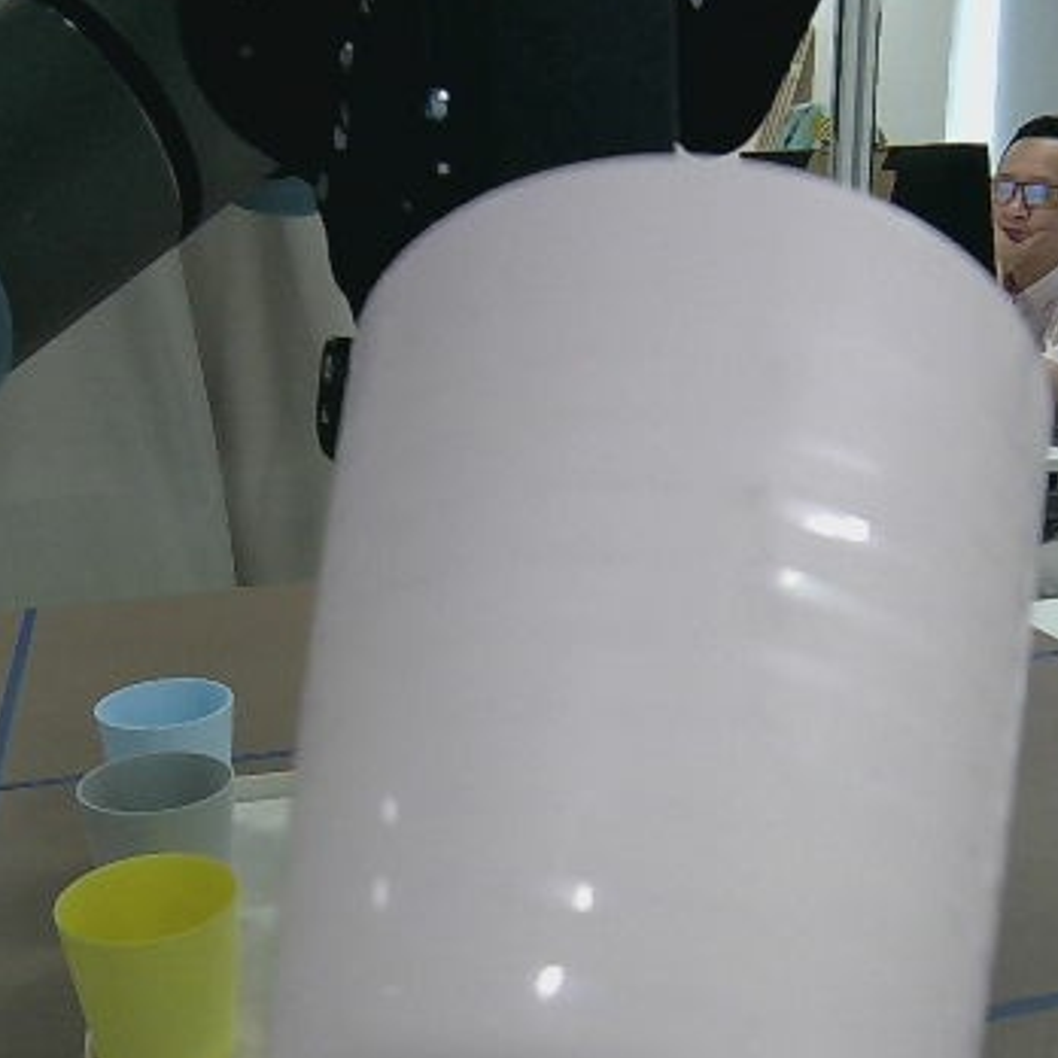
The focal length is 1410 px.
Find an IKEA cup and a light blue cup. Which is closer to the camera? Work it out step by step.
IKEA cup: at (168, 962), depth ≈ 57.1 cm
Light blue cup: at (180, 712), depth ≈ 82.8 cm
Compare the depths: 57.1 < 82.8
Answer: IKEA cup
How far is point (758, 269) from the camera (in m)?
0.14
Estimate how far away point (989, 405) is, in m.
0.15
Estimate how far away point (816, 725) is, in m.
0.13
